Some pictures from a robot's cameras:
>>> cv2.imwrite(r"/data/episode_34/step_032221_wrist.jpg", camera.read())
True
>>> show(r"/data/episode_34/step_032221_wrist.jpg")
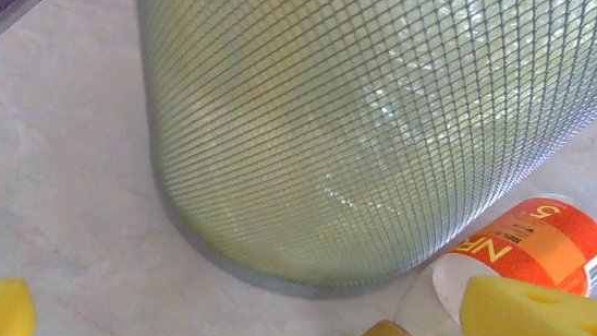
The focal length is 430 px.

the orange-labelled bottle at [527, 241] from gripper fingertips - 19.9 cm.
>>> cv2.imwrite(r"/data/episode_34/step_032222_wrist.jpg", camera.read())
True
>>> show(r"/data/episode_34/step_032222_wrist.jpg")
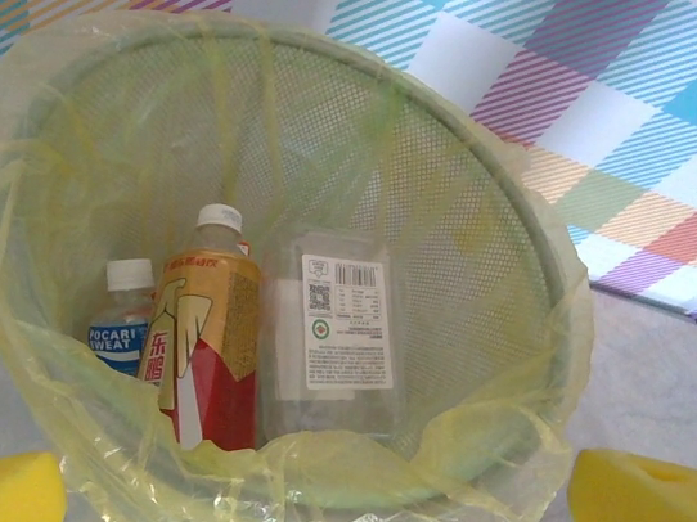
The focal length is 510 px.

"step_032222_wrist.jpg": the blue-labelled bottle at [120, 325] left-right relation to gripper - Left.
